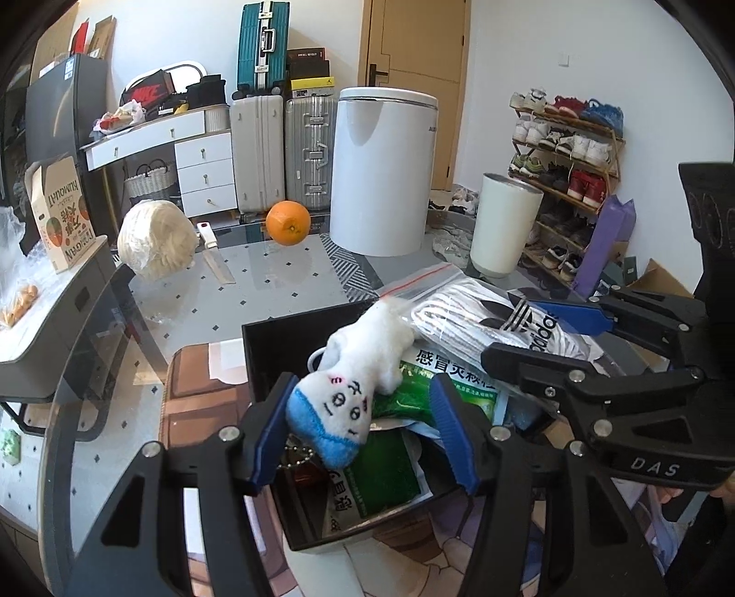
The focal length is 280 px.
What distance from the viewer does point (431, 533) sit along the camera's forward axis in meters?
0.122

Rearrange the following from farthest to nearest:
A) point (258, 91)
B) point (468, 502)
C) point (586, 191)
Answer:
point (258, 91)
point (586, 191)
point (468, 502)

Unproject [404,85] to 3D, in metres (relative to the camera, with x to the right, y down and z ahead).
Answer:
(0.297, -1.710, 1.688)

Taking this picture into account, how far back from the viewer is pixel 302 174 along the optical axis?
4.921ft

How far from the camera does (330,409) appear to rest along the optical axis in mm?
100

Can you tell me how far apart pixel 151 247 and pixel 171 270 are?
0.046 meters

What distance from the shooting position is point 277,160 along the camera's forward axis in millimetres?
1404

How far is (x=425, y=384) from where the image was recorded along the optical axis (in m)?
0.137

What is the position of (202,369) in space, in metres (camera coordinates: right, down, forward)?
(-0.139, 0.055, 0.206)

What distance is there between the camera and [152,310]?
26.0 cm

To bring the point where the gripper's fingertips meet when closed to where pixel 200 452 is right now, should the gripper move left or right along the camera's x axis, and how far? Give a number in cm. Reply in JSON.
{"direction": "left", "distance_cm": 4.8}

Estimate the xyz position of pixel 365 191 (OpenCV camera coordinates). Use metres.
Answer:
(-0.001, -0.144, 0.337)

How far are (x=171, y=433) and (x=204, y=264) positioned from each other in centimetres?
25.3

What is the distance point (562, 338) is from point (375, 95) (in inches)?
12.12

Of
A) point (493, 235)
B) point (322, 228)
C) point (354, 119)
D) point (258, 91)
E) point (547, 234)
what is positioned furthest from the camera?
point (547, 234)

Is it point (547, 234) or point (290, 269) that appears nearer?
point (290, 269)

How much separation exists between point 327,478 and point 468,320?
11.2 centimetres

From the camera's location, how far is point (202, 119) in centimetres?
109.1

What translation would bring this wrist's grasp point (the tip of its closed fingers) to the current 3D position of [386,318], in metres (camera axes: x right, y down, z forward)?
(0.010, -0.028, 0.010)

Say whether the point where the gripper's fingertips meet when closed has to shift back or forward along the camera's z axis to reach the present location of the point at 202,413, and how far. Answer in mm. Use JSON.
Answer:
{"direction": "forward", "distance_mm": 43}

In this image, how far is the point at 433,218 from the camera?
522 millimetres

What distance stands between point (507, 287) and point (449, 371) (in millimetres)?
257

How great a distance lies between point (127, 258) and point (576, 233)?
1.714 meters

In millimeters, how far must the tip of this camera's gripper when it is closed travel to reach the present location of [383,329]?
26

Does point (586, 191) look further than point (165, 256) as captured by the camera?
Yes

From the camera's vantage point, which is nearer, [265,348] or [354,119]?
[265,348]

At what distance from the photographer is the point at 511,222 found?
0.998 feet
